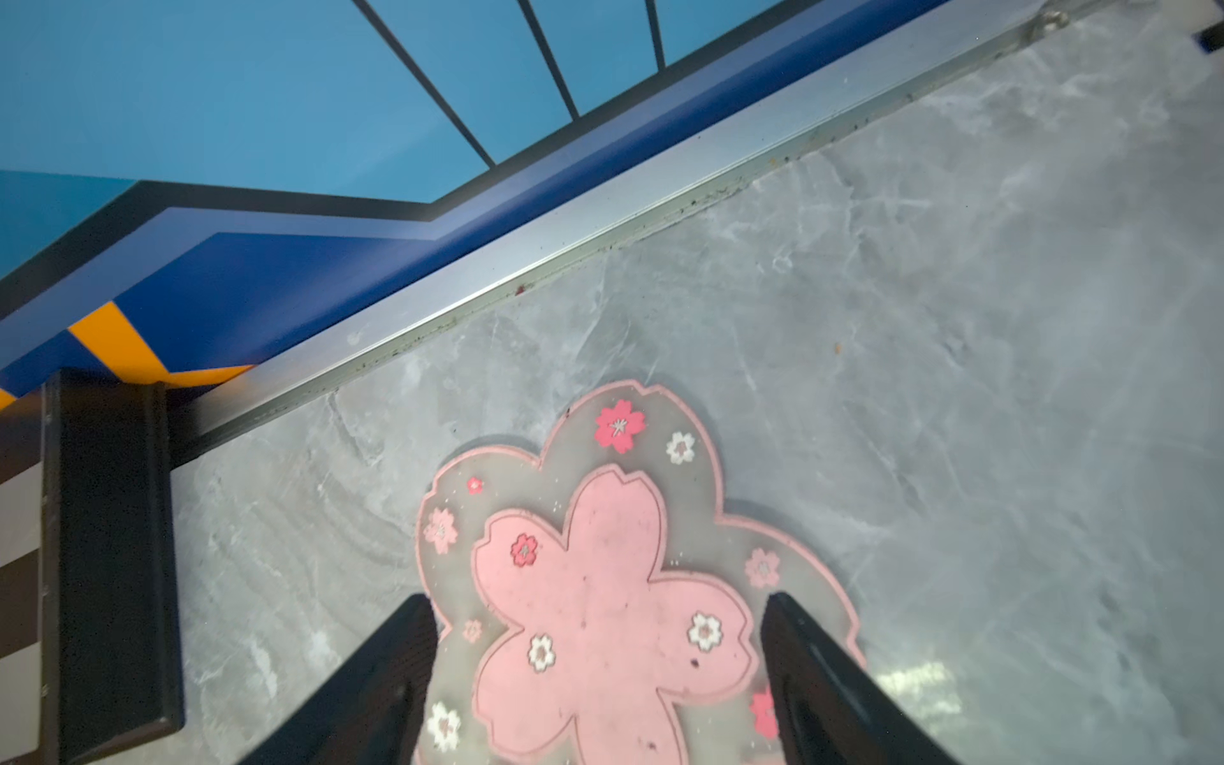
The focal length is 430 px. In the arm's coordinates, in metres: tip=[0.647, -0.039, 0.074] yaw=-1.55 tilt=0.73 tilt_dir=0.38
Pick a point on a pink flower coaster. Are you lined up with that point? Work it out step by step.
Pink flower coaster: pixel (597, 597)
Going straight down, the gripper lands at: (640, 563)
Error right in the image ≈ -0.016 m
Error up in the image ≈ -0.011 m
Image right, in the arm's axes = (cos(yaw), sin(yaw)) = (cos(-1.55), sin(-1.55)) = (0.021, -1.000)
Image up, in the arm's axes = (-sin(yaw), cos(yaw)) = (1.000, 0.021)
Move = error right · image right + error up · image up = -0.016 · (0.021, -1.000) + (-0.011) · (1.000, 0.021) = (-0.011, 0.016) m
Goal = tip + move = (0.647, -0.039) + (-0.011, 0.016) = (0.636, -0.023) m
Distance to move = √((-0.011)² + 0.016²) = 0.019 m
Lined up (within 0.02 m)? 0.019 < 0.02, so yes
